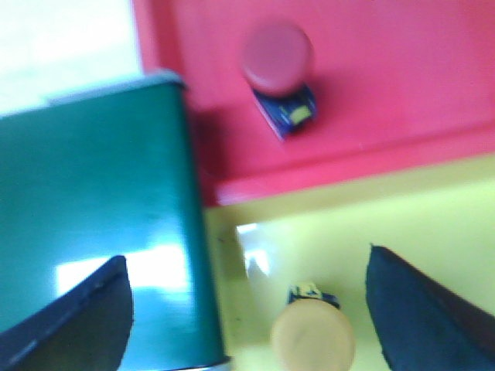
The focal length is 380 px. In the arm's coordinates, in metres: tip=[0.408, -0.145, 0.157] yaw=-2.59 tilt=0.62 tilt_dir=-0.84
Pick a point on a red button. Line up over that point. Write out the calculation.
Red button: at (277, 54)
Spot straight below the gripper: (280, 278)
Offset right in the image ≈ 0.008 m
Offset up in the image ≈ 0.108 m
Image right, in the arm's axes = (cos(yaw), sin(yaw)) = (cos(-2.59), sin(-2.59)) = (-0.852, -0.524)
Image up, in the arm's axes = (-sin(yaw), cos(yaw)) = (0.524, -0.852)
Move = offset right × image right + offset up × image up = 0.008 × (-0.852, -0.524) + 0.108 × (0.524, -0.852) = (0.050, -0.096) m
New position = tip + move = (0.408, -0.145) + (0.050, -0.096) = (0.458, -0.241) m
Length of the move = √(0.050² + (-0.096)²) = 0.108 m
Lined up already (within 0.02 m)? 0.108 ≥ 0.02, so no
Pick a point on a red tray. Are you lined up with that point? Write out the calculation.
Red tray: at (401, 81)
Spot straight below the gripper: (280, 278)
Offset right in the image ≈ 0.087 m
Offset up in the image ≈ 0.128 m
Image right, in the arm's axes = (cos(yaw), sin(yaw)) = (cos(-2.59), sin(-2.59)) = (-0.852, -0.524)
Image up, in the arm's axes = (-sin(yaw), cos(yaw)) = (0.524, -0.852)
Move = offset right × image right + offset up × image up = 0.087 × (-0.852, -0.524) + 0.128 × (0.524, -0.852) = (-0.007, -0.155) m
New position = tip + move = (0.408, -0.145) + (-0.007, -0.155) = (0.401, -0.300) m
Length of the move = √((-0.007)² + (-0.155)²) = 0.155 m
Lined up (within 0.02 m)? 0.155 ≥ 0.02, so no
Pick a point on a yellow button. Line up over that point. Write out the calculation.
Yellow button: at (312, 332)
Spot straight below the gripper: (280, 278)
Offset right in the image ≈ 0.017 m
Offset up in the image ≈ -0.024 m
Image right, in the arm's axes = (cos(yaw), sin(yaw)) = (cos(-2.59), sin(-2.59)) = (-0.852, -0.524)
Image up, in the arm's axes = (-sin(yaw), cos(yaw)) = (0.524, -0.852)
Move = offset right × image right + offset up × image up = 0.017 × (-0.852, -0.524) + (-0.024) × (0.524, -0.852) = (-0.027, 0.012) m
New position = tip + move = (0.408, -0.145) + (-0.027, 0.012) = (0.381, -0.133) m
Length of the move = √((-0.027)² + 0.012²) = 0.030 m
Lined up already (within 0.02 m)? 0.030 ≥ 0.02, so no
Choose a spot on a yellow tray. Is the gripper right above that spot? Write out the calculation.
Yellow tray: at (431, 212)
Spot straight below the gripper: (280, 278)
Offset right in the image ≈ 0.098 m
Offset up in the image ≈ 0.039 m
Image right, in the arm's axes = (cos(yaw), sin(yaw)) = (cos(-2.59), sin(-2.59)) = (-0.852, -0.524)
Image up, in the arm's axes = (-sin(yaw), cos(yaw)) = (0.524, -0.852)
Move = offset right × image right + offset up × image up = 0.098 × (-0.852, -0.524) + 0.039 × (0.524, -0.852) = (-0.063, -0.085) m
New position = tip + move = (0.408, -0.145) + (-0.063, -0.085) = (0.345, -0.230) m
Length of the move = √((-0.063)² + (-0.085)²) = 0.106 m
Lined up (within 0.02 m)? 0.106 ≥ 0.02, so no
